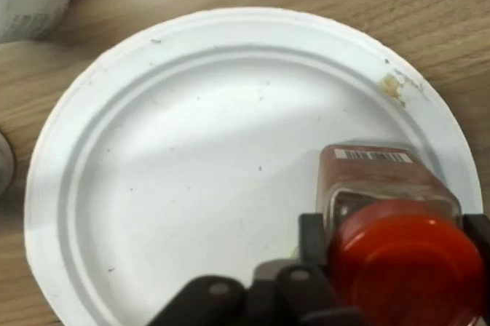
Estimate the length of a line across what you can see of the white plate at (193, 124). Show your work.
Actual size ≈ 20.0 cm
Edge pixels: (25, 238), (421, 76)
Size in the image = √((421 − 25)² + (238 − 76)²) = 428 px
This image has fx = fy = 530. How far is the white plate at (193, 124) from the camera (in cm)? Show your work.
Depth = focal length × actual size ÷ size in the image = 530 × 20.0 ÷ 428 = 24.8 cm
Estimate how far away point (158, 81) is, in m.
0.238
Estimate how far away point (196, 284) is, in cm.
11.8
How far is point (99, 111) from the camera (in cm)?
23.5
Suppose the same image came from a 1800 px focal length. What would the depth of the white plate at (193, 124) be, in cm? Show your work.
Depth = focal length × actual size ÷ size in the image = 1800 × 20.0 ÷ 428 = 84.1 cm
